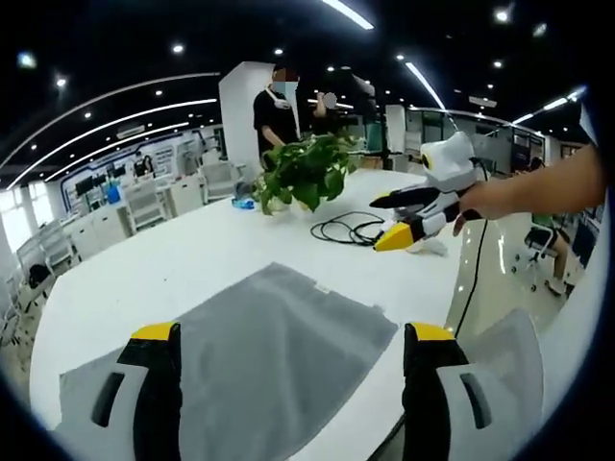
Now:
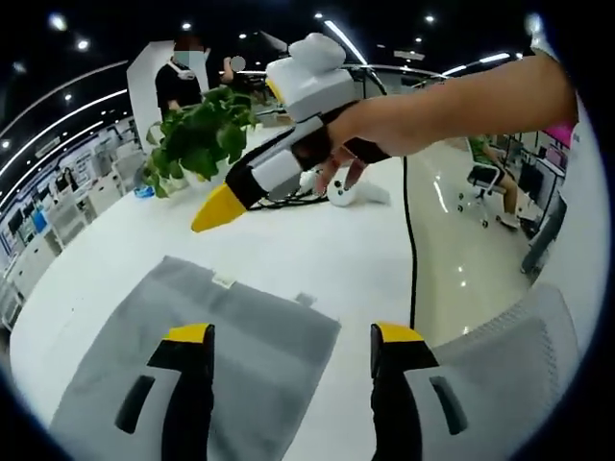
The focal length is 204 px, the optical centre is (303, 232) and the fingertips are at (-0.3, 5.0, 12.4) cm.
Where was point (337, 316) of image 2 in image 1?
[398, 322]
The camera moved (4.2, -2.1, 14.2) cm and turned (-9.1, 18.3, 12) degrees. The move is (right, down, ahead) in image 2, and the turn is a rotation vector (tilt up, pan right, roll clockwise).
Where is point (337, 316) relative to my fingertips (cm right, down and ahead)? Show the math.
Same point in image 1: (398, 322)
Lens distortion: too large to triangulate
Estimated depth: about 22.9 cm
Right of the camera: about 4.2 cm
Down from the camera: about 10.1 cm
Offset = (right, down, depth) - fingertips = (4.2, 10.1, 22.9) - (-0.3, 5.0, 12.4) = (4.5, 5.1, 10.5) cm
Would closing now pinch that exact spot? no
